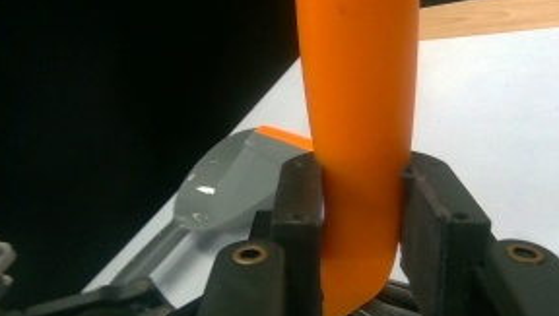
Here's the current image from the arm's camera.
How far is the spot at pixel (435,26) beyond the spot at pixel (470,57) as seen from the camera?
109 millimetres.
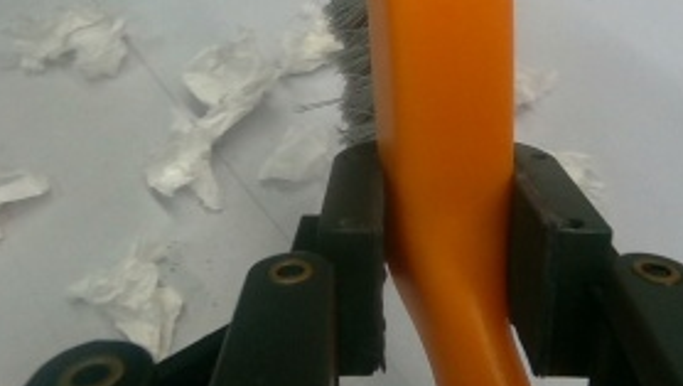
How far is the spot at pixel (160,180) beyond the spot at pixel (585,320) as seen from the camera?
158 millimetres.
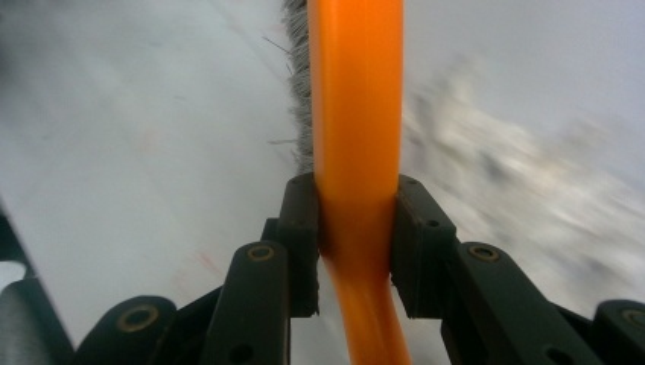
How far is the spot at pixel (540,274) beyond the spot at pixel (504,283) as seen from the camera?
60 millimetres.
